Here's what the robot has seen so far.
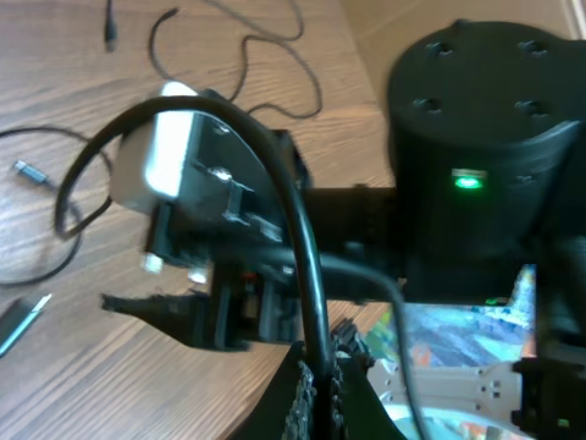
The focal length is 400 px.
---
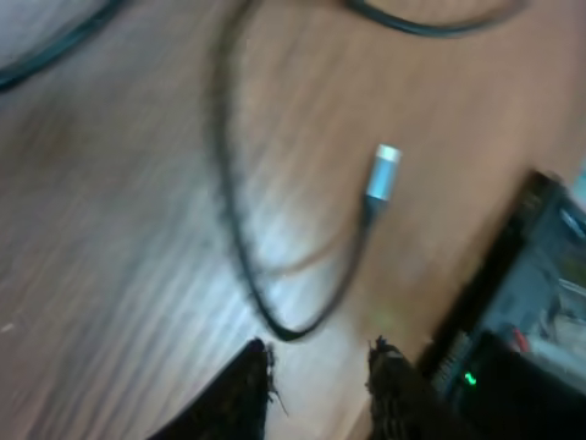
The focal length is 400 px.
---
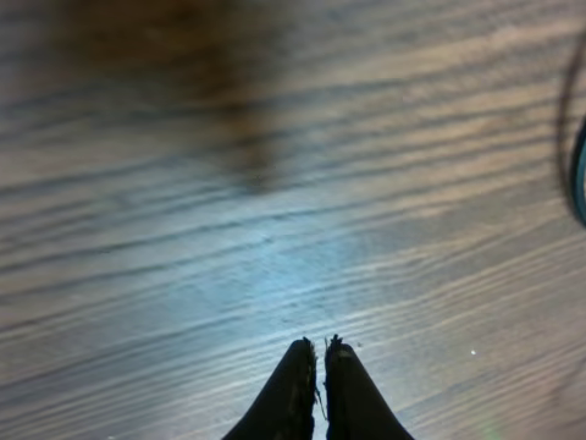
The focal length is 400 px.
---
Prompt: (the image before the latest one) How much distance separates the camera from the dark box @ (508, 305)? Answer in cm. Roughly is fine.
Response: 25

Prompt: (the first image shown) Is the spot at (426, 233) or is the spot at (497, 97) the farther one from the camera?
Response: spot at (426, 233)

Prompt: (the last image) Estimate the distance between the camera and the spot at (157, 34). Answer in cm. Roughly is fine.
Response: 9

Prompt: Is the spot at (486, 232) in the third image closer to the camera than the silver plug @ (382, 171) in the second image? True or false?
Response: True

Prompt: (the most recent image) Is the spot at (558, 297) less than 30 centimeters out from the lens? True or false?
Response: True

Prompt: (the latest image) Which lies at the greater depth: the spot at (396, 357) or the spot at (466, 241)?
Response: spot at (396, 357)

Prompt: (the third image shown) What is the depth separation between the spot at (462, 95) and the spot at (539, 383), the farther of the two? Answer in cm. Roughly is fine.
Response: 10

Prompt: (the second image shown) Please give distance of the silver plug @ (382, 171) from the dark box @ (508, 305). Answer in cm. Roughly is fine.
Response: 14

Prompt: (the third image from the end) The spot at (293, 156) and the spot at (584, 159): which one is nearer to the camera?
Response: spot at (584, 159)

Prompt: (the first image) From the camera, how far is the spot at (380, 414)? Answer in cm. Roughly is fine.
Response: 6

